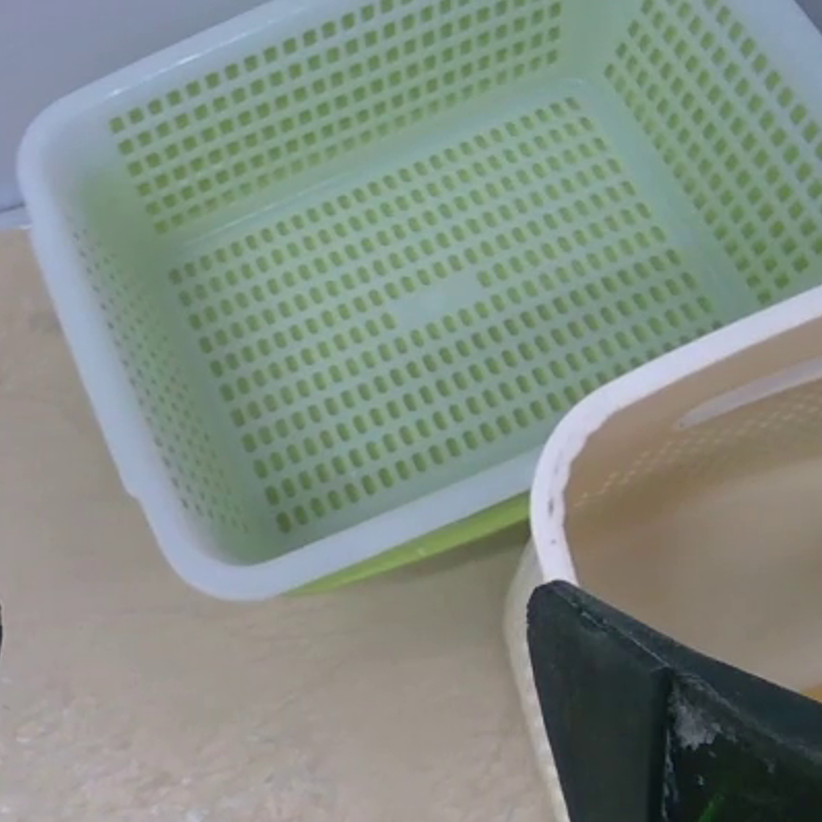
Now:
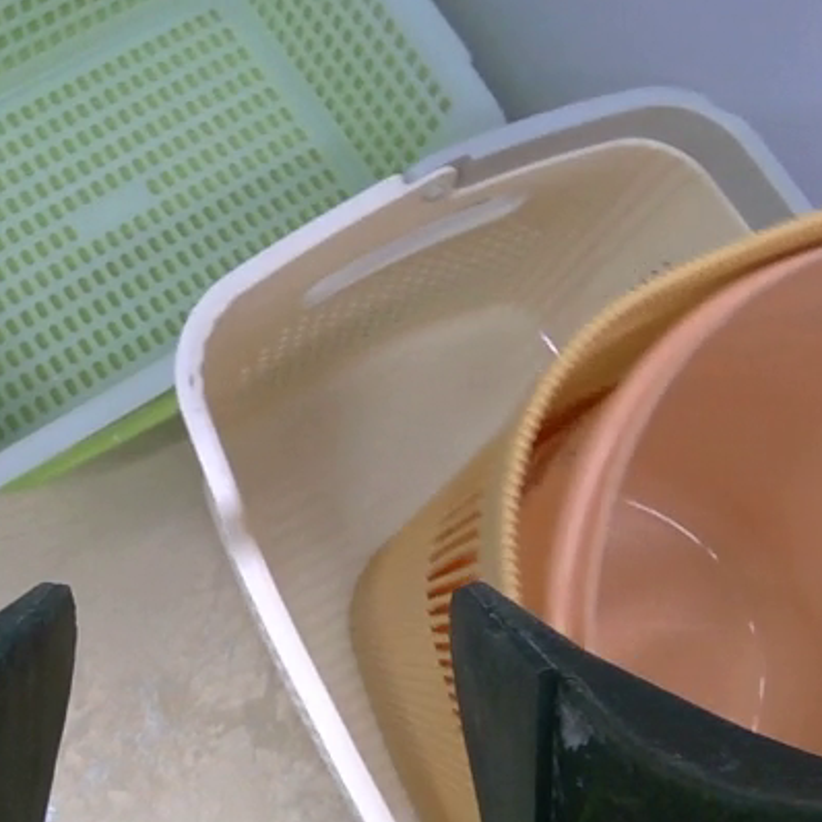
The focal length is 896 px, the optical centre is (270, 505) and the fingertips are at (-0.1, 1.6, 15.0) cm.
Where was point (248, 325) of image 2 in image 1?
[615, 443]
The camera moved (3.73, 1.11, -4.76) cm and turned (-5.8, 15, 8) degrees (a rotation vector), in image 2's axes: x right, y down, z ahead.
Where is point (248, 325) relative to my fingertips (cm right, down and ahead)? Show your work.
Match in image 1: (615, 443)
Lens distortion: small
Corrected for the turn = (615, 443) rotated by (5.8, -15, -8) degrees = (351, 328)
Parallax in x = 351 - 248 = 103 px
Pixels from centre = 351 - 270 = 81 px
Depth = (focal length * move right - pixels from centre * move ahead) / parallax = (896 * 3.73 - 81 * (-4.76)) / 103 = (3342.08 - (-385.56)) / 103 = 3727.64 / 103 = 36.2 cm
Right of the camera = (x - centre x) * depth / focal length = (248 - 270) * 36.2 / 896 = -0.9 cm
Down from the camera = (y - centre y) * depth / focal length = (325 - 505) * 36.2 / 896 = -7.3 cm
Offset = (right, down, depth) - fingertips = (-0.9, -7.3, 36.2) - (-0.1, 1.6, 15.0) = (-0.8, -8.9, 21.2) cm
If I closed now, would that point be between the fingertips? no
